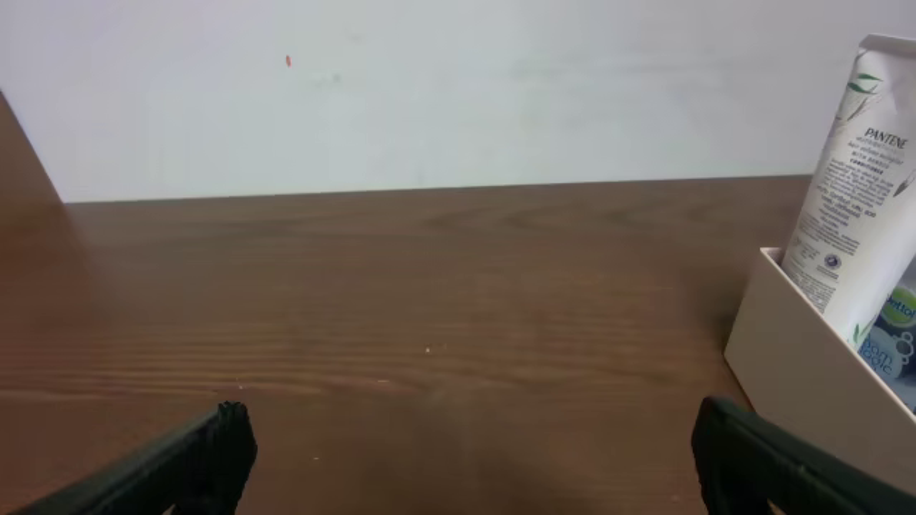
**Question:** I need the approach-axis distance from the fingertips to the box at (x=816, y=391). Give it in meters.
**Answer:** The box at (x=816, y=391): 0.107 meters.

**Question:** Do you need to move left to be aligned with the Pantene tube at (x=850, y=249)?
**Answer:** No

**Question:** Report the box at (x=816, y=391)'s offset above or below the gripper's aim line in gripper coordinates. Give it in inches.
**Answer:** In gripper coordinates, the vertical correction needed to align with the box at (x=816, y=391) is 3.5 inches down.

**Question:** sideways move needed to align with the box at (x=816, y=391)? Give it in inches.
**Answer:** Best guess: 7.0 inches to the right.

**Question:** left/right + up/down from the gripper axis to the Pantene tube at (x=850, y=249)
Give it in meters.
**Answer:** Move the gripper 0.194 meters to the right and 0.024 meters down.

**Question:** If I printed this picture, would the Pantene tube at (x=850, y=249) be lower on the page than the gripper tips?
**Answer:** No.

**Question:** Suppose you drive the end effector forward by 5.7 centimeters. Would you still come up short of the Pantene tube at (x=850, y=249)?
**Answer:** Yes

